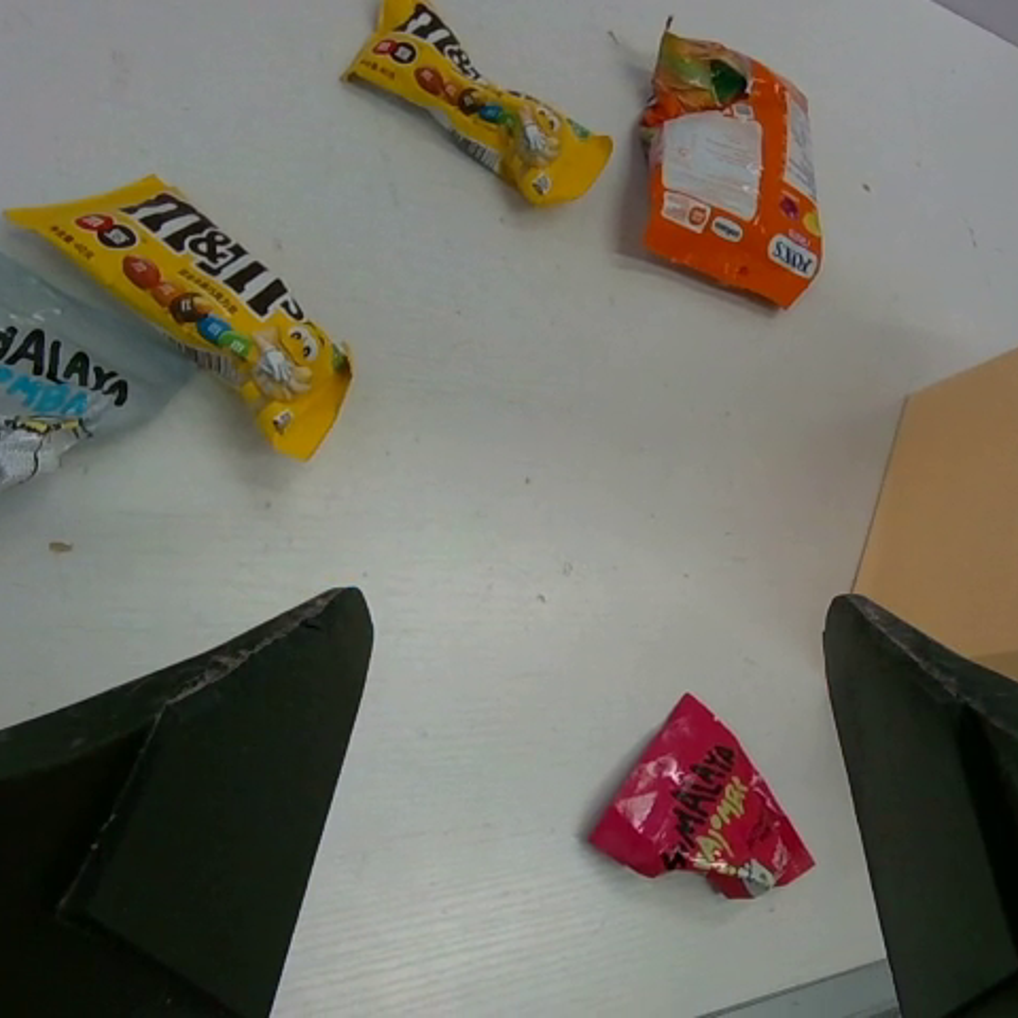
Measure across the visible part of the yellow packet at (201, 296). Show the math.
Physical size: about 12.4 cm
Endpoints: (86, 197), (336, 413)
Apparent size = sqrt((336 - 86)^2 + (413 - 197)^2) = 330 px
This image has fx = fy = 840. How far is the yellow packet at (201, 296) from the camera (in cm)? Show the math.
Distance = focal length * physical size / apparent size = 840 * 12.4 / 330 = 31.6 cm
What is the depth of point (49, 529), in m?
0.29
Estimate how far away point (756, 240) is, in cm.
47.3
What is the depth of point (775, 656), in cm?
44.0
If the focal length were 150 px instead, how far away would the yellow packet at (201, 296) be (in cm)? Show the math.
Distance = focal length * physical size / apparent size = 150 * 12.4 / 330 = 5.6 cm
